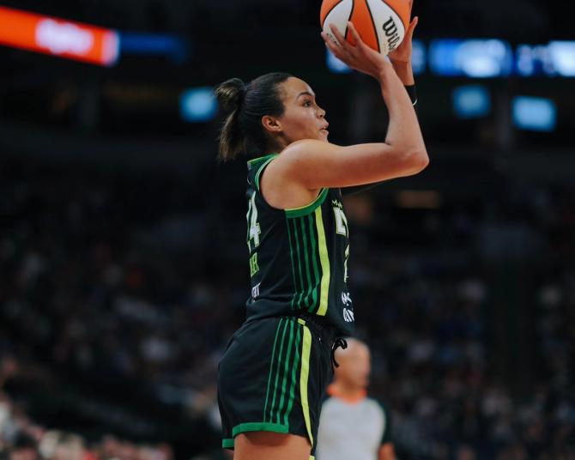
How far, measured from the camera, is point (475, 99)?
42.5 metres

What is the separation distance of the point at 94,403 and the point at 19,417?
24.5 feet

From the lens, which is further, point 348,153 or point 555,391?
point 555,391

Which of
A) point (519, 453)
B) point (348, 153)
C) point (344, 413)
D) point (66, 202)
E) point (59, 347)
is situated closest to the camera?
point (348, 153)

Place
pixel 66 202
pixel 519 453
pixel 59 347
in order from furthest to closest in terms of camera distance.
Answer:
pixel 66 202, pixel 59 347, pixel 519 453

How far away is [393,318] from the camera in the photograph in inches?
1495

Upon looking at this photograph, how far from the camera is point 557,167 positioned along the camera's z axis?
44312 mm

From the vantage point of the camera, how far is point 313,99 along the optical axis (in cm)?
768

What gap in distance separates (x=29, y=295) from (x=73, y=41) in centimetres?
591

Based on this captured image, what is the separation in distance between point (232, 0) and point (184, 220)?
5708 mm

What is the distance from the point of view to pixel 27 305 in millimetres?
34344

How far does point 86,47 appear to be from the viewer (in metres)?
38.7

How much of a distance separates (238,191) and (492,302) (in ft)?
21.5

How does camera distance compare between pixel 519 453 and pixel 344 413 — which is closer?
pixel 344 413

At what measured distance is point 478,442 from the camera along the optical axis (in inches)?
1166

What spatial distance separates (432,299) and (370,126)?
16.7ft

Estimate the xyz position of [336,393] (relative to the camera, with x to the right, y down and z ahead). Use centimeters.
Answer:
(33, 110, 1282)

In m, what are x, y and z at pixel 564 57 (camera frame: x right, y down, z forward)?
(5.54, -3.46, 38.16)

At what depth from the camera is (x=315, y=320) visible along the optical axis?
23.6ft

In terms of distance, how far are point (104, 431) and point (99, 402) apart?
1060 mm

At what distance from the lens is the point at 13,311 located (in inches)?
1332

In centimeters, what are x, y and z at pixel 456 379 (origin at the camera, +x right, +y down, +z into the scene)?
(298, 265, 3372)

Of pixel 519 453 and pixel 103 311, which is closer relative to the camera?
pixel 519 453
